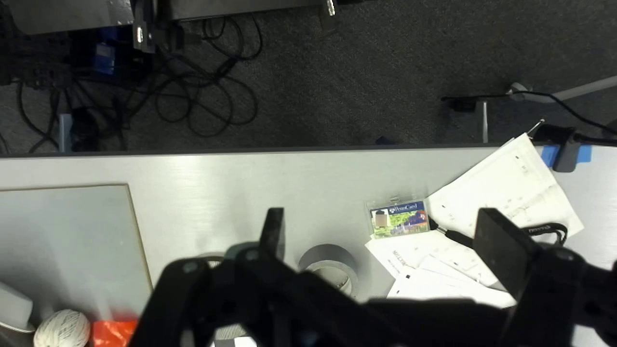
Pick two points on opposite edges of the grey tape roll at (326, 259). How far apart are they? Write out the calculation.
Real size: about 9.1 cm
Opposite edges: (306, 251), (357, 277)
Apparent size = sqrt((357 - 306)^2 + (277 - 251)^2) = 57 px
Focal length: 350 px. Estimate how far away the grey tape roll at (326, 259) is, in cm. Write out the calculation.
Distance from the camera = focal length * real size / apparent size = 350 * 9.1 / 57 = 55.9 cm
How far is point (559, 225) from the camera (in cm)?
56.6
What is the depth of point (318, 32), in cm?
118.0
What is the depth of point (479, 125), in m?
1.184
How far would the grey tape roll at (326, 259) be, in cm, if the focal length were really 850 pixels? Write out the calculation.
Distance from the camera = focal length * real size / apparent size = 850 * 9.1 / 57 = 135.7 cm
